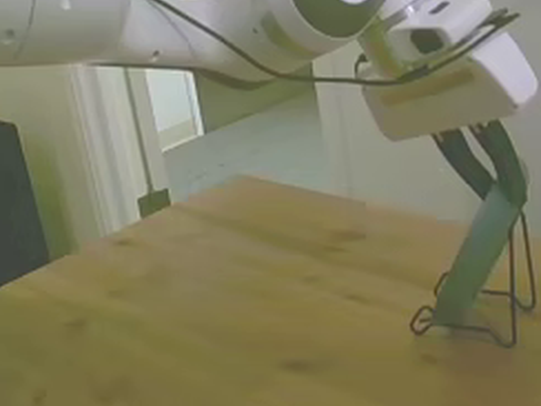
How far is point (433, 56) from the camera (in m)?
0.761
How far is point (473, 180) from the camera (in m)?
0.849
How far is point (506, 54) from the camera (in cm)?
74.3
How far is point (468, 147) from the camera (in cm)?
85.2
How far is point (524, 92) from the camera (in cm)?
74.2
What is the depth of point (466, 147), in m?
0.850
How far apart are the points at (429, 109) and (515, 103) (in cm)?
10.7
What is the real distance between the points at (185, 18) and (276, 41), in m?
0.084
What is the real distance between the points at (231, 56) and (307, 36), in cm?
8.7
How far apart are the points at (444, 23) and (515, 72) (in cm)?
7.4
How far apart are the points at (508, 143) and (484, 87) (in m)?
0.082
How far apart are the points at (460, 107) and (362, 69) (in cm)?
13.5
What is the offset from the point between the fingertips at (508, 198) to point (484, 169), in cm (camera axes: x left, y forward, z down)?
2.2, 1.3, -2.7
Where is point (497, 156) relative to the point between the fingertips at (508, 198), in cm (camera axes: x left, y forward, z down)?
1.7, -4.0, -4.5
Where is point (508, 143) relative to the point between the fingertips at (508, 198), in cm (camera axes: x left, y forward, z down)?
0.6, -3.4, -5.6
